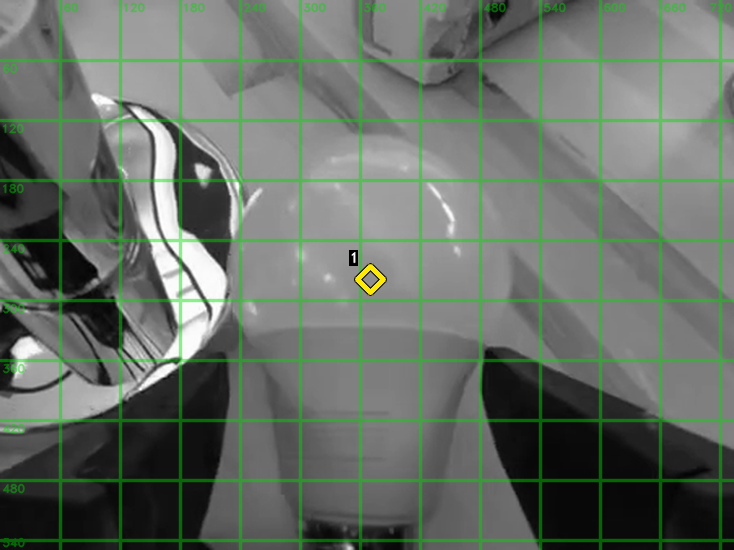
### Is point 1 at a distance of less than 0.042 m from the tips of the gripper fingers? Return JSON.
{"answer": true}

